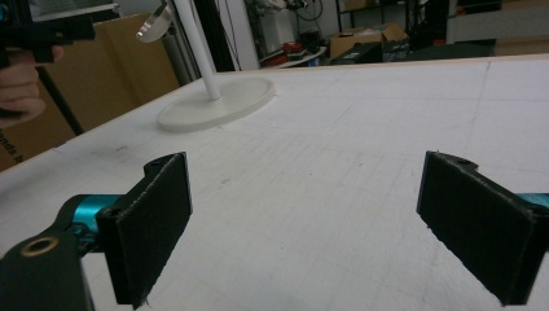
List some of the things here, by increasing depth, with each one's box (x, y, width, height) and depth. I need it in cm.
white mug tree stand: [157, 0, 117, 132], 46.2 cm
large brown cardboard box: [47, 14, 132, 117], 189.1 cm
open cardboard box: [330, 23, 78, 35], 259.4 cm

